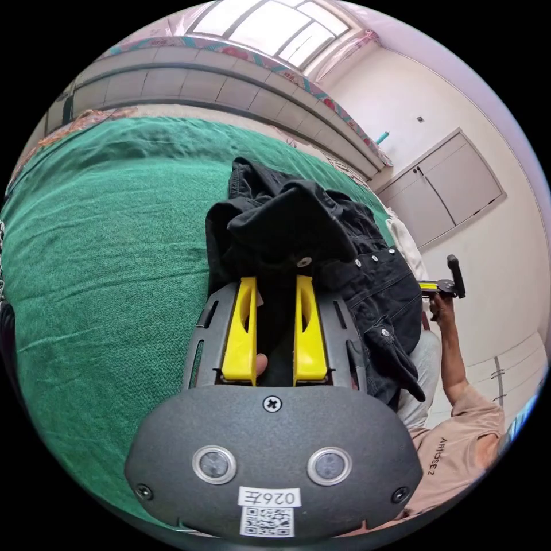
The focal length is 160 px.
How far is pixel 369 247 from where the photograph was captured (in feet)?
1.562

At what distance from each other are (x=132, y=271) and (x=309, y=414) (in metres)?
0.222

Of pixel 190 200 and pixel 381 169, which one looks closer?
pixel 190 200

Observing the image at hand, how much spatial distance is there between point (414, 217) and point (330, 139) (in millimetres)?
1850

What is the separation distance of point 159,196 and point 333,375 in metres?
0.308

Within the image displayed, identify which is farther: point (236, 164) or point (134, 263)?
point (236, 164)

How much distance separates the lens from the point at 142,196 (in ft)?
0.598

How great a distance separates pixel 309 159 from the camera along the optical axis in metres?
0.568

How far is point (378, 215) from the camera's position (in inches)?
33.02

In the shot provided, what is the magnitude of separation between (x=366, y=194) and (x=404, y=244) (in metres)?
0.409

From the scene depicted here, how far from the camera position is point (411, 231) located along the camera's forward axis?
2057 millimetres

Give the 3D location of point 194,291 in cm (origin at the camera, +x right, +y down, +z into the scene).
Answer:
(-10.1, 1.3, 18.3)

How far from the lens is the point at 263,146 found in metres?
0.413

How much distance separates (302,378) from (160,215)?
0.861 feet

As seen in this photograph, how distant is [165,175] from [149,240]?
0.494 feet

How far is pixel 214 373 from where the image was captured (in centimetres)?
6.1

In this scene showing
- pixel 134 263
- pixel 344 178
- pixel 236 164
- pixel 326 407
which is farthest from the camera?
pixel 344 178

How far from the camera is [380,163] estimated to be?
1.944 metres

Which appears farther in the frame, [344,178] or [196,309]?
[344,178]

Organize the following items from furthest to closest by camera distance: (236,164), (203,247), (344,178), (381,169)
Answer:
(381,169)
(344,178)
(236,164)
(203,247)

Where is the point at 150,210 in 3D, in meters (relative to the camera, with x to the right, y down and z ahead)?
(-0.189, -0.104, 0.184)

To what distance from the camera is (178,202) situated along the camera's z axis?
0.212 metres

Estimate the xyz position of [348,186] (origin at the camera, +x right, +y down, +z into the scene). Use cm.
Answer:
(36.1, -47.7, 69.7)
